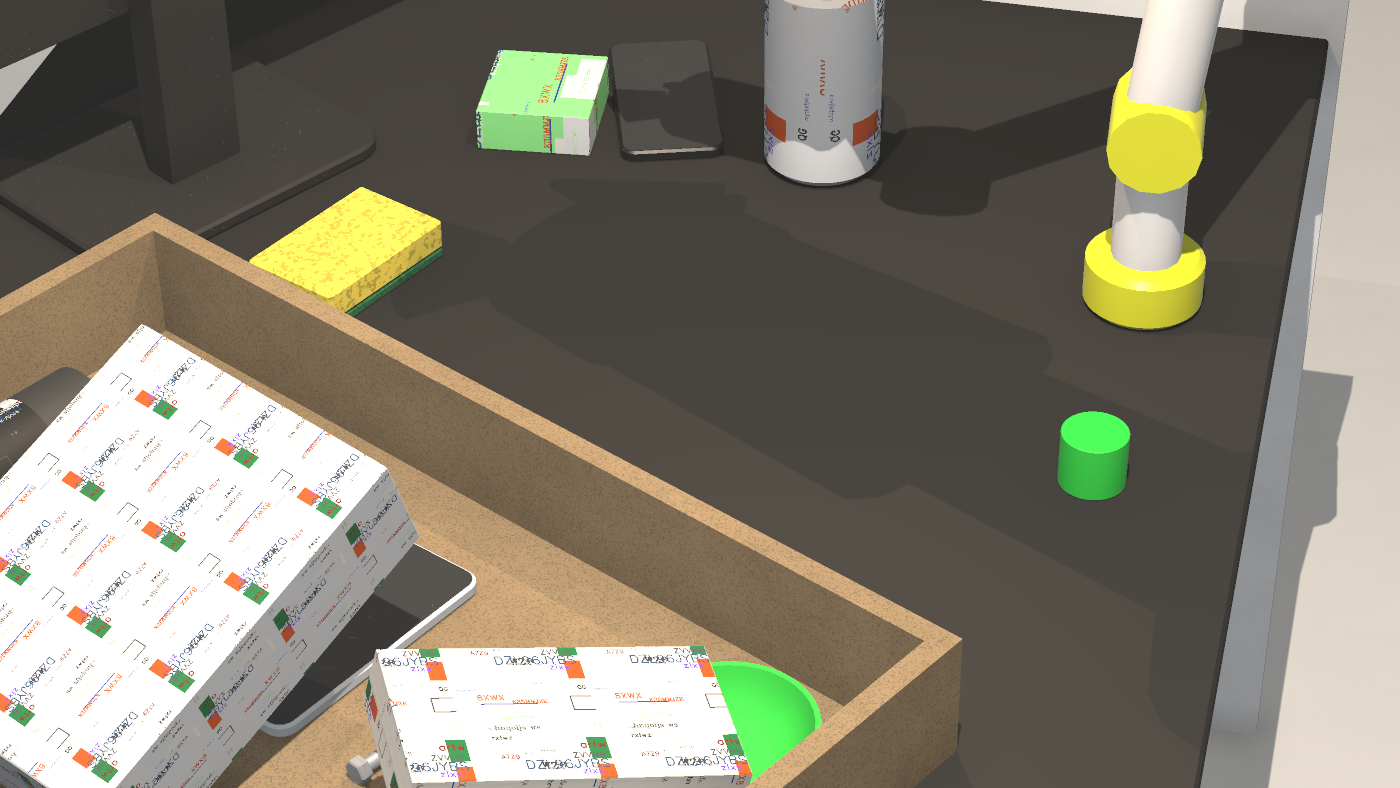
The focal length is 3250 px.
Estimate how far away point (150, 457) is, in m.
1.64
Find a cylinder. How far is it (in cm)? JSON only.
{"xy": [1093, 455], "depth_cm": 180.5}
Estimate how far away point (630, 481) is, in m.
1.72
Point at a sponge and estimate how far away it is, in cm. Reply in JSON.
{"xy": [355, 250], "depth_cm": 198.6}
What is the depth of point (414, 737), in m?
1.52
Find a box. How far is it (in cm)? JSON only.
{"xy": [543, 102], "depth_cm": 211.8}
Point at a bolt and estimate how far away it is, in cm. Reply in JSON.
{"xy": [362, 767], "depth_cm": 163.2}
